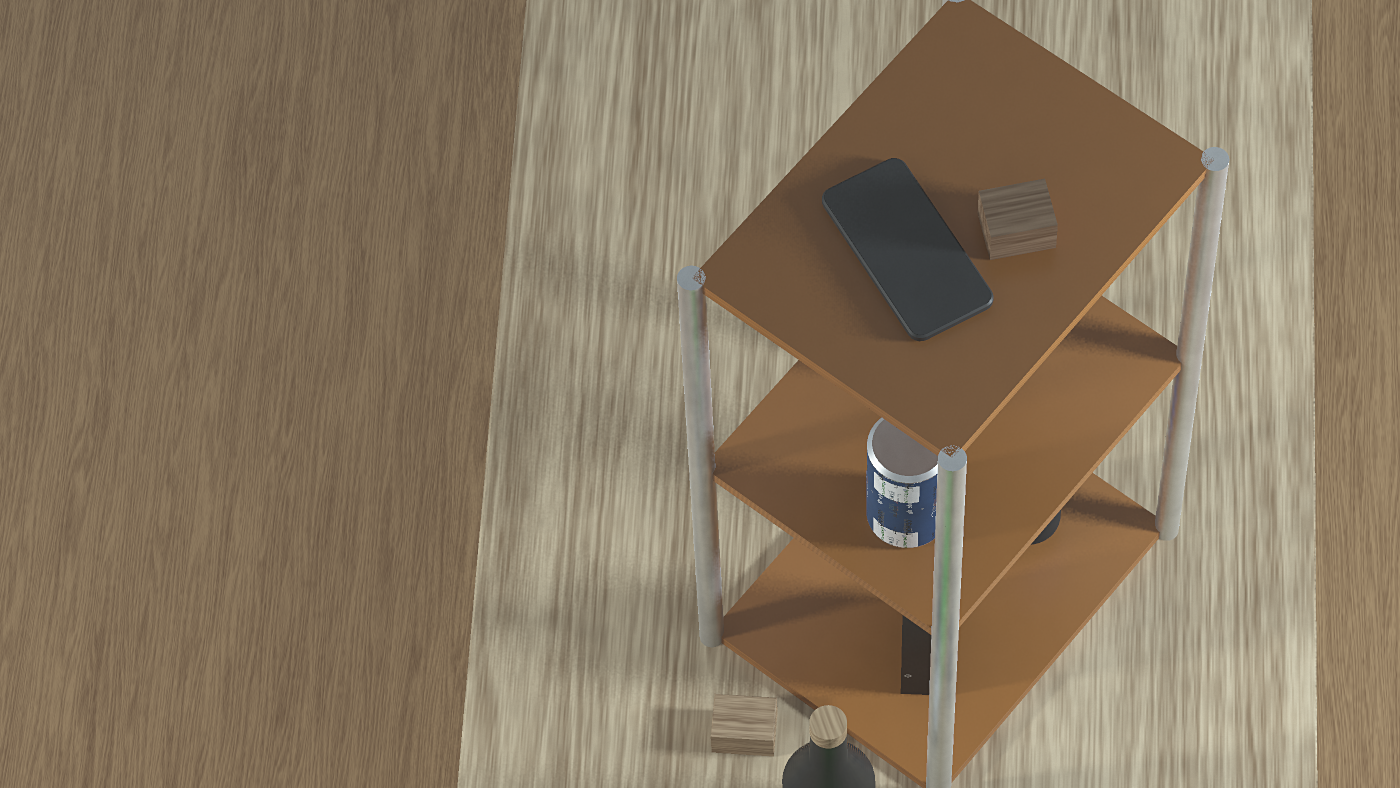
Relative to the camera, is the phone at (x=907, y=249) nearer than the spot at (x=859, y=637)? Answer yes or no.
yes
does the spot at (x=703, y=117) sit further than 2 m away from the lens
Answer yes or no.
yes
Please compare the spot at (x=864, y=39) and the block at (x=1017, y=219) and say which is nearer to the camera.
the block at (x=1017, y=219)
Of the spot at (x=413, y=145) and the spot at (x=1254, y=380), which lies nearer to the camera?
the spot at (x=1254, y=380)
